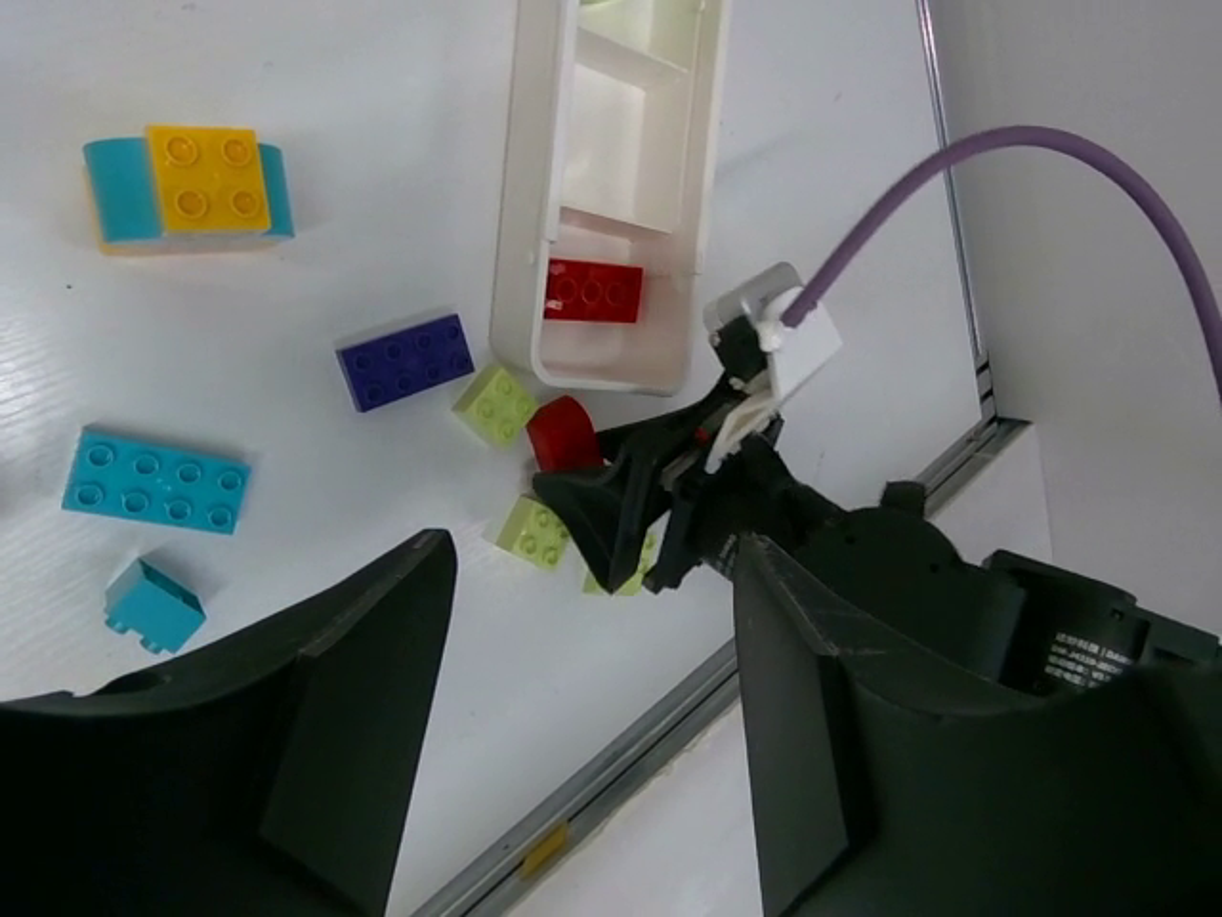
the dark purple brick seen at column 409, row 362 aperture needed ... 1.2 inches
breadth of the cyan lego seen at column 125, row 478 ... 1.3 inches
the red lego seen at column 587, row 291 / the cyan lego seen at column 125, row 478 distance ... 9.4 inches
farther from lens, the dark purple brick seen at column 409, row 362 or the cyan lego seen at column 125, row 478 ... the dark purple brick
